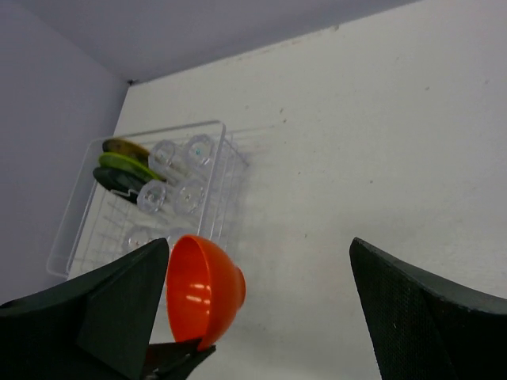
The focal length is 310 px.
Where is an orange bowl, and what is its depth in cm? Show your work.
Pixel: (211, 292)
Opposite edges: (206, 239), (206, 347)
Size in pixels = 347 − 239 = 108 px
Actual size ≈ 9.8 cm
Depth = focal length × actual size ÷ size in pixels = 310 × 9.8 ÷ 108 = 28.1 cm
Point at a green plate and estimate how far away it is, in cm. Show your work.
Pixel: (108, 160)
Opposite edges: (100, 156), (158, 176)
Size in pixels = √((158 − 100)² + (176 − 156)²) = 61 px
Actual size ≈ 12.7 cm
Depth = focal length × actual size ÷ size in pixels = 310 × 12.7 ÷ 61 = 64.5 cm
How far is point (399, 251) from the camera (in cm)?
43.0
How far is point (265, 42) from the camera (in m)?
0.708
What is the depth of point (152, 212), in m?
0.549
